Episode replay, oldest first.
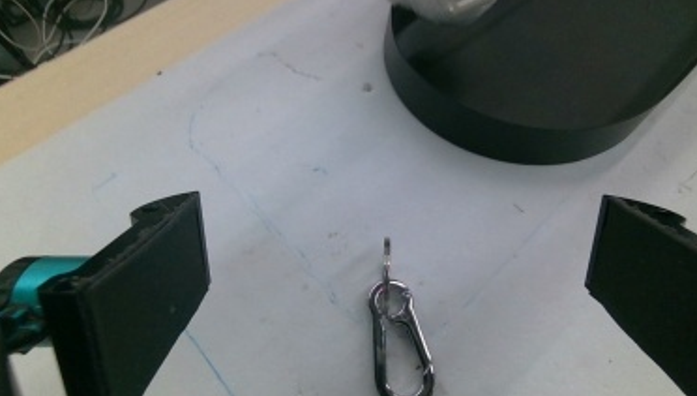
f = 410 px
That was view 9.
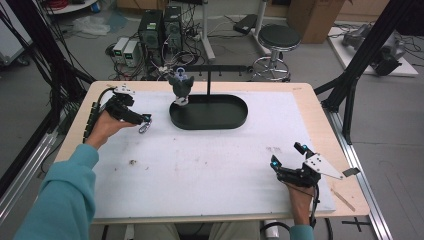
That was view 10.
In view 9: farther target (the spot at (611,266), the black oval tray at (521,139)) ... The black oval tray at (521,139)
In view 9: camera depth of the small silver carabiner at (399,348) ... 165 millimeters
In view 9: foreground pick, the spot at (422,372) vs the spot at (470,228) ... The spot at (422,372)
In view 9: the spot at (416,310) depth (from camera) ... 171 millimeters
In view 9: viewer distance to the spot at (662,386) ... 154 millimeters
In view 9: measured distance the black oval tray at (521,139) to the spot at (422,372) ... 109 millimeters
